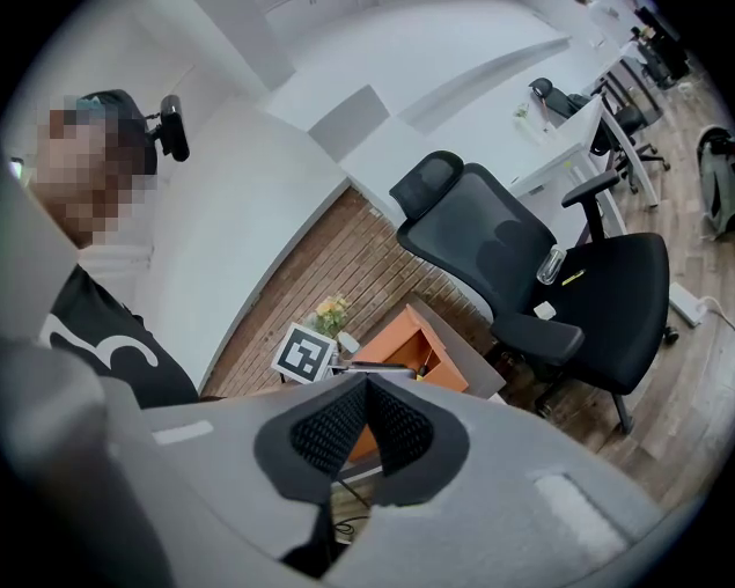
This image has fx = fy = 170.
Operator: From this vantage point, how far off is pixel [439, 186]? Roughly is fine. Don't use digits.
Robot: five hundred ninety-one millimetres
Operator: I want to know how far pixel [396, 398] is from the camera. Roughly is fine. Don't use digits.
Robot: seventy-eight millimetres
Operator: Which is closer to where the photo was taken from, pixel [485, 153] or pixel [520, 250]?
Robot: pixel [520, 250]
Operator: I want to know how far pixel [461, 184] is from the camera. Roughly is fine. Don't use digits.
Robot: five hundred eighty millimetres
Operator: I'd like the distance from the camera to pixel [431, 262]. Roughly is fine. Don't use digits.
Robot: five hundred ninety millimetres
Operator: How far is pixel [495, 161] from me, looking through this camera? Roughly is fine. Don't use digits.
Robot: seven hundred forty millimetres
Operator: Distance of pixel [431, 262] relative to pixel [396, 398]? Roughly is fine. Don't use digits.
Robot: five hundred seventy-seven millimetres
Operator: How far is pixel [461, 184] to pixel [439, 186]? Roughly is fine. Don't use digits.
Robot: ninety-six millimetres
